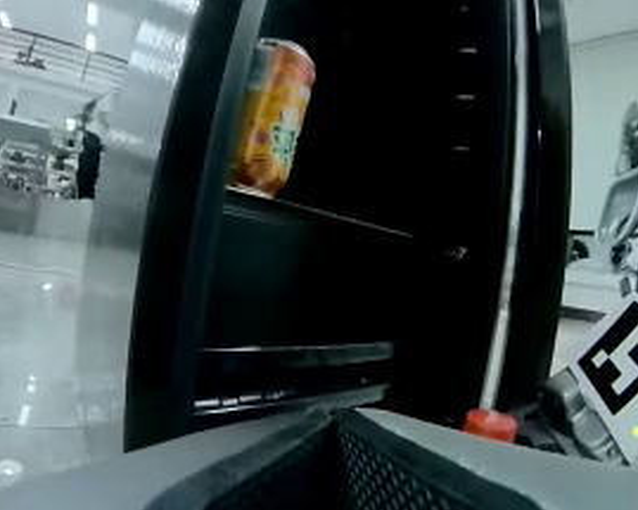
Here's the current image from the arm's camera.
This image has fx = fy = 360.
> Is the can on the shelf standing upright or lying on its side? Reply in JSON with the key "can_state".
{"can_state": "upright"}
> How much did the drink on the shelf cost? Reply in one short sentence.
I can't tell its cost from the photo.
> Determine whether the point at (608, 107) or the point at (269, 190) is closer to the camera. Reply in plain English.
Pretty sure it's the point at (269, 190).
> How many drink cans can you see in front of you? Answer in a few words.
Just one can.
